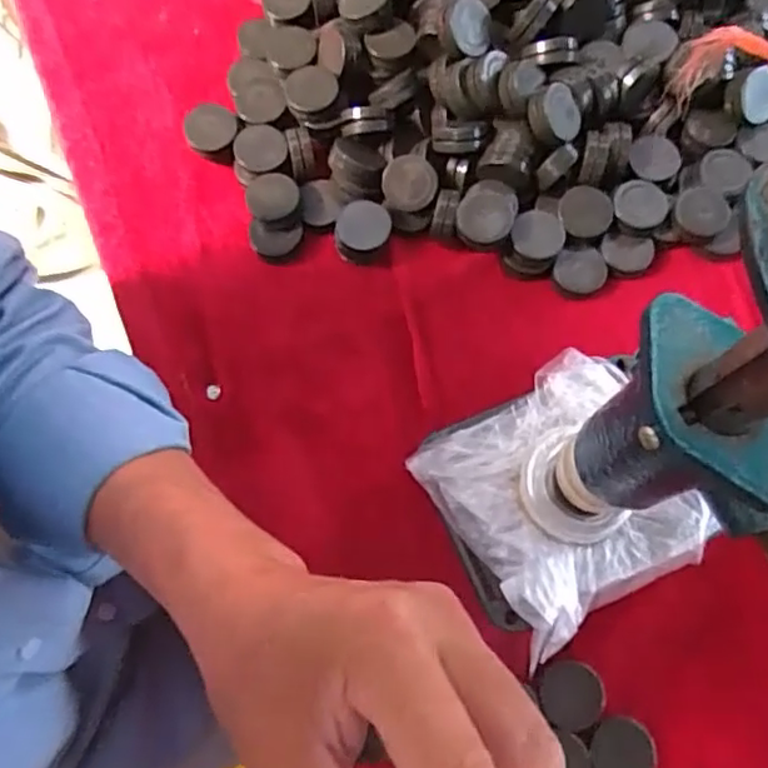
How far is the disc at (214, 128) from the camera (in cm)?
44.7
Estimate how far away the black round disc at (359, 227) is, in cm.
43.3
